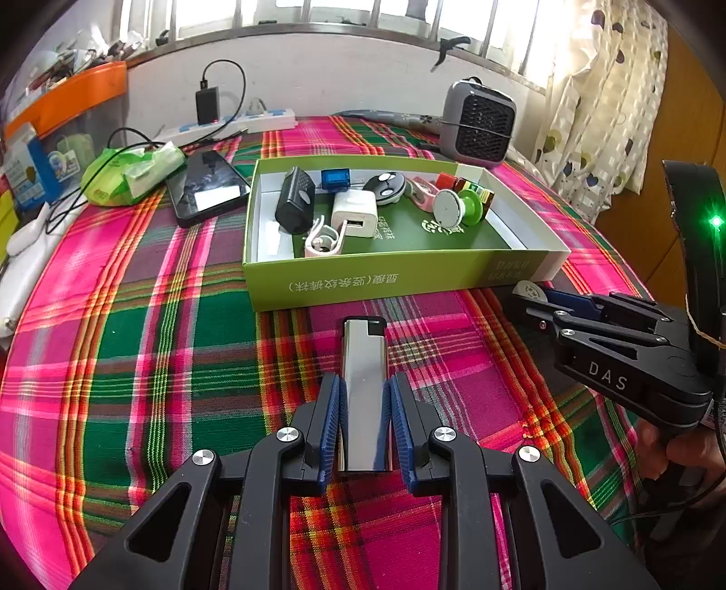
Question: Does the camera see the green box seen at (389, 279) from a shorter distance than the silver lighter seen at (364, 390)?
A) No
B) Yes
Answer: A

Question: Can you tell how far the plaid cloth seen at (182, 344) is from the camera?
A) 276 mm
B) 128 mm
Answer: B

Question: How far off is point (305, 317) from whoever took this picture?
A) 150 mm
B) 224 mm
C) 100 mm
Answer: A

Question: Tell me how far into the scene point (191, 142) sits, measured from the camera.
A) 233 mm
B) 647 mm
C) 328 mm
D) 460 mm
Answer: C

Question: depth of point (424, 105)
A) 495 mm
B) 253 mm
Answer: A

